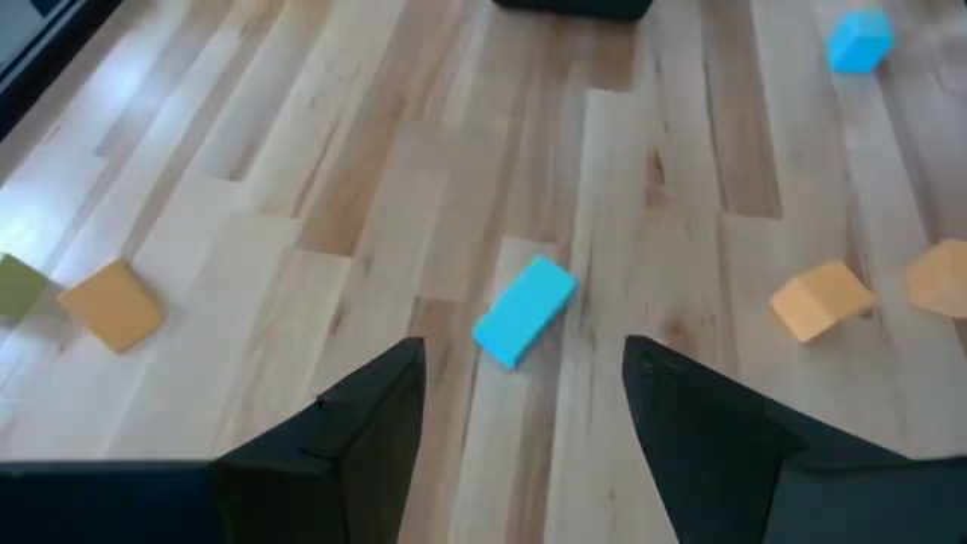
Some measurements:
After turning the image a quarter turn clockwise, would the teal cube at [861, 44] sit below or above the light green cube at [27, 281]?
below
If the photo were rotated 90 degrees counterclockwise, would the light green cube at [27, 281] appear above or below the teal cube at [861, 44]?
below
